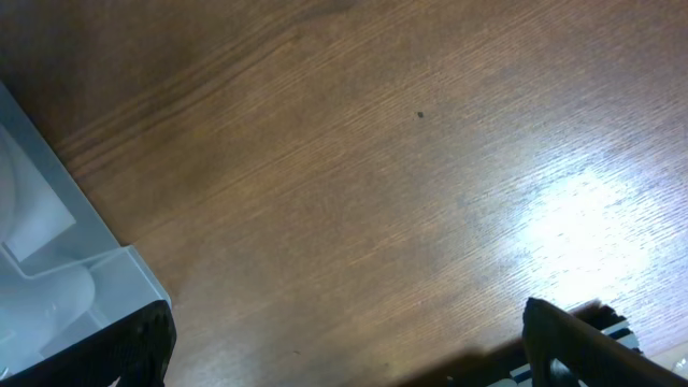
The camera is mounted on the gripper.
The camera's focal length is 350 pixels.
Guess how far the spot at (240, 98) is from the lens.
The camera is 28.2 centimeters from the spot at (240, 98).
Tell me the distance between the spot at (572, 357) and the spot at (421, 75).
The distance is about 23.5 centimeters.
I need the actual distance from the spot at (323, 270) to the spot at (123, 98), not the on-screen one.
22.1 centimeters
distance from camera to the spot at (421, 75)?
It's 27.2 centimeters away.
